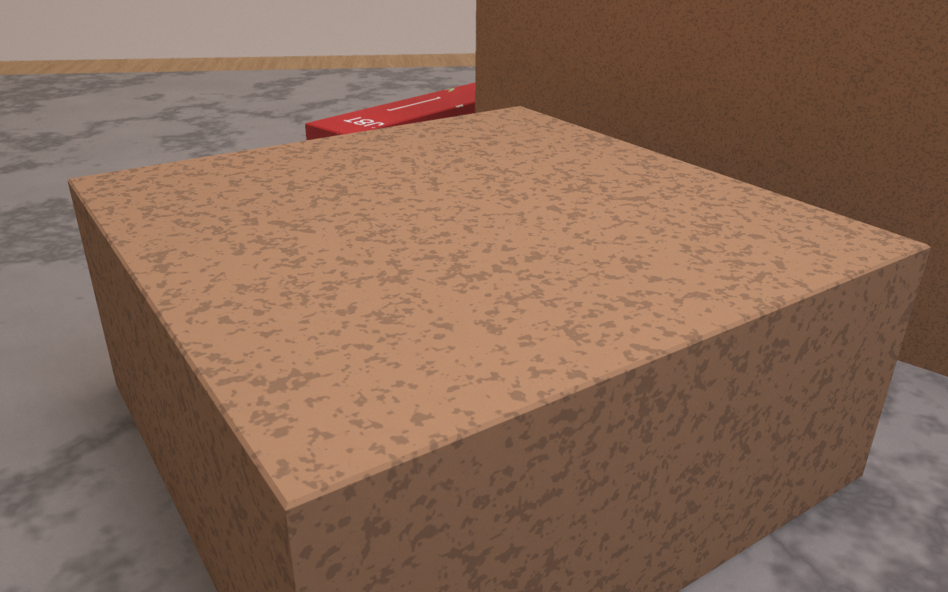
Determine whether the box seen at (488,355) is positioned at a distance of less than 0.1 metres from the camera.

no

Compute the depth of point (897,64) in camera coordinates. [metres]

0.287 metres

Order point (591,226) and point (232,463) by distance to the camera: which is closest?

point (232,463)

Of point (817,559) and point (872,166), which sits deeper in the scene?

point (872,166)

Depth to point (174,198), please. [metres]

0.248 metres

